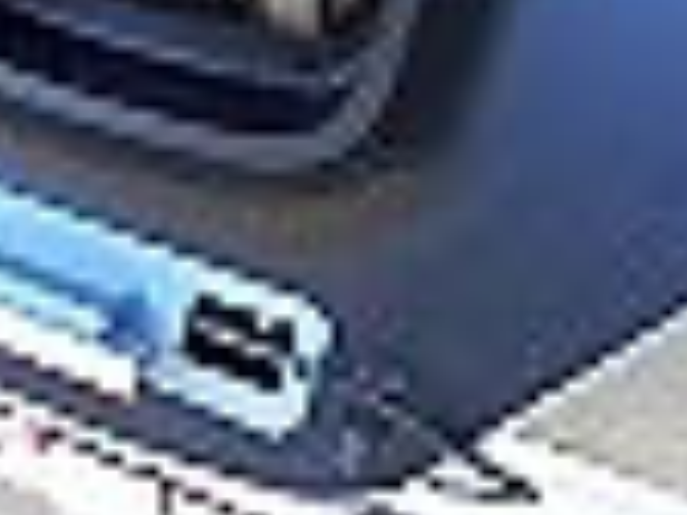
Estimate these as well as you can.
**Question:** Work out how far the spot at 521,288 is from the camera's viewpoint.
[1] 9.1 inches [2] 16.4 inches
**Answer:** 2

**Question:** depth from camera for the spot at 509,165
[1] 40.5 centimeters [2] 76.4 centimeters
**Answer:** 1

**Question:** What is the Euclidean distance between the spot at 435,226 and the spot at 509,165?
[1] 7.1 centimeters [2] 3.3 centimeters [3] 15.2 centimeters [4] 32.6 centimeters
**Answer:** 2

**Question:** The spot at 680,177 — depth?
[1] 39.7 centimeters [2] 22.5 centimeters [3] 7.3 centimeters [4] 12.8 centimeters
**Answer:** 1

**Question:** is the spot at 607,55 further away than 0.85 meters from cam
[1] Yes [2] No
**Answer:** 2

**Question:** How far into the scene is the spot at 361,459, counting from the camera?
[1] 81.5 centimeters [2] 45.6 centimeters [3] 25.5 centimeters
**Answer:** 2

